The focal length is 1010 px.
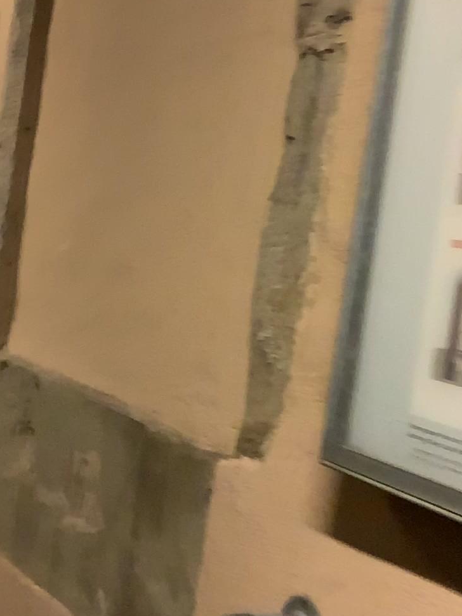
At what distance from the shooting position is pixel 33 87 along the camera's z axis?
2.65m

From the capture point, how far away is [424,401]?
1.18 m

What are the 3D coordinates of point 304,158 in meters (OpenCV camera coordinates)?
(0.11, -0.23, 1.55)

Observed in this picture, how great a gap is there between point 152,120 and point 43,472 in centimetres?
80

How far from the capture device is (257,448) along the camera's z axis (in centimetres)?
155

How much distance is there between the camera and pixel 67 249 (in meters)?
2.39

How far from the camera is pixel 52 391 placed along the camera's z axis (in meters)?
2.22

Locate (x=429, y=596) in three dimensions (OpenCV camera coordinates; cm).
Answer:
(23, 33, 118)

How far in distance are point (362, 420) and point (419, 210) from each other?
0.88 feet

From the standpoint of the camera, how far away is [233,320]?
1.71 m

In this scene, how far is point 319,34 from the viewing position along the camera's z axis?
1.55 metres

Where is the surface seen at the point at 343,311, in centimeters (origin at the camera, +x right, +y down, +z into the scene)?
(15, 0, 135)

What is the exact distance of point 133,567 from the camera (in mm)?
1862

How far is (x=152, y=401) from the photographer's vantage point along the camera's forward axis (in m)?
1.95
